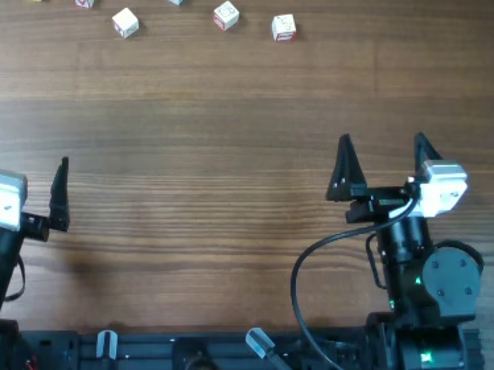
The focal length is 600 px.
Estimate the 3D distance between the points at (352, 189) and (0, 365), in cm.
42.8
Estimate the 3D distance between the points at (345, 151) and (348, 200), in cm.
5.8
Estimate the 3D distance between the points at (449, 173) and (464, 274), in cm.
15.2
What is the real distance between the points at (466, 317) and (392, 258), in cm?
11.6
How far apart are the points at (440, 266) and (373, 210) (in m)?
0.101
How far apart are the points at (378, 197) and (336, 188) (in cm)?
5.8
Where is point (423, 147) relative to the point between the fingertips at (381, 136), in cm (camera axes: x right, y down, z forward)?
5.0, 1.3, -0.5
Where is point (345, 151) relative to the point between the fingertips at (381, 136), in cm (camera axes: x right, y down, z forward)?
-5.1, 1.7, -2.4
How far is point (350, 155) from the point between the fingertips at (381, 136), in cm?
6.5
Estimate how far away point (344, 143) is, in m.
0.724
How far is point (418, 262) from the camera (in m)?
0.607
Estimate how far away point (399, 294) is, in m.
0.659
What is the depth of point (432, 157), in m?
0.719
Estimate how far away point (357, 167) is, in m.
0.692
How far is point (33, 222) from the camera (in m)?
0.685
